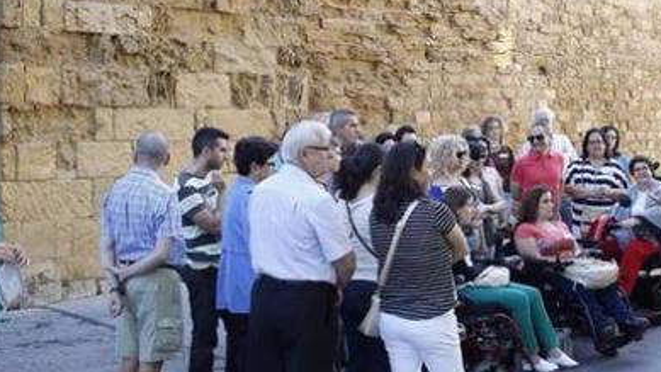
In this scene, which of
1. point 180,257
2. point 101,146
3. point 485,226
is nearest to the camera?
point 180,257

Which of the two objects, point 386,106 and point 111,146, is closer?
point 111,146

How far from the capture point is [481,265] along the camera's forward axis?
18.9ft

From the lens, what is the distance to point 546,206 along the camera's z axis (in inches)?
235

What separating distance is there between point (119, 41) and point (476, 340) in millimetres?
3872

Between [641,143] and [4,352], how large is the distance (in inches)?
515

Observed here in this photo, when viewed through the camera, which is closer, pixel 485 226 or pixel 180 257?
pixel 180 257

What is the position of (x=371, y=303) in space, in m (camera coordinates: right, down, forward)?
(0.20, 0.54, 4.77)

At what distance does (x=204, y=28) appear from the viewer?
822 centimetres

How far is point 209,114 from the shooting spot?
8256mm

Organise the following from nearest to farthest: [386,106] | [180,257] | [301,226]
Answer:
1. [301,226]
2. [180,257]
3. [386,106]

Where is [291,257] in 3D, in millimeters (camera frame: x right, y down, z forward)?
(-140, 269, 3939)

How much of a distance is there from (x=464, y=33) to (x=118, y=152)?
25.7 ft

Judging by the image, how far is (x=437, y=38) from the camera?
560 inches

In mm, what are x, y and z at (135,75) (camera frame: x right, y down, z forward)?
(-1452, -844, 7916)

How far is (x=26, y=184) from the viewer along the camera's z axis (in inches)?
297

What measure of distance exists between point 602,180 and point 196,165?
3244mm

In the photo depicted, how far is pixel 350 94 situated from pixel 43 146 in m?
6.22

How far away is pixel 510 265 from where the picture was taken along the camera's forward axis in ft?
19.4

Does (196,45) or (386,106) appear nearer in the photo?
(196,45)

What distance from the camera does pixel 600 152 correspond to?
7411 millimetres

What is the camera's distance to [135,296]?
185 inches

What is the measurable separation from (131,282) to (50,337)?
105 inches
